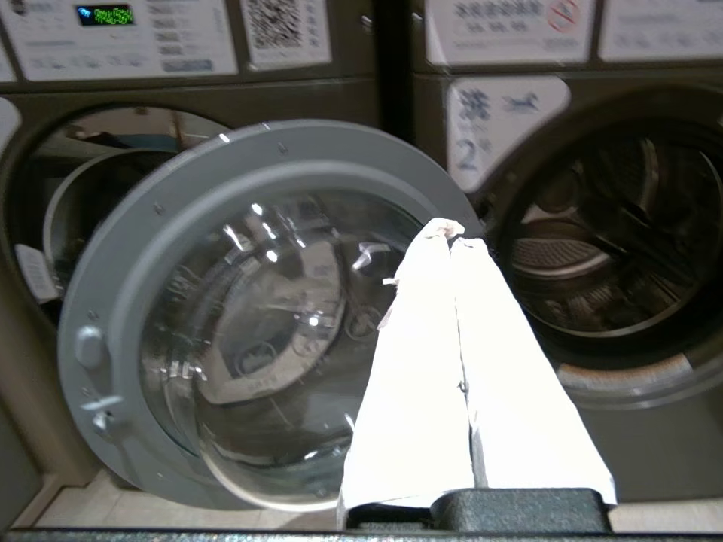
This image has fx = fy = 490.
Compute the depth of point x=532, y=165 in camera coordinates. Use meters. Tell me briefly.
The distance between the lens and point x=532, y=165 is 0.636 meters.

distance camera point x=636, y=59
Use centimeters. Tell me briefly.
The z-distance from the camera to point x=636, y=59 is 53.9 centimeters.

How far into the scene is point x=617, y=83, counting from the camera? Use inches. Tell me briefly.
In this image, the depth of point x=617, y=83 is roughly 21.9 inches.

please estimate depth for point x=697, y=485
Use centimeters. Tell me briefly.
Along the camera's viewing axis, point x=697, y=485 is 94.2 centimeters out.

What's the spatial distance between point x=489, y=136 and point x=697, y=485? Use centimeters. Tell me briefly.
The direct distance between point x=489, y=136 and point x=697, y=485 works out to 87.3 centimeters.

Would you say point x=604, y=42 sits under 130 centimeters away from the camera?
Yes

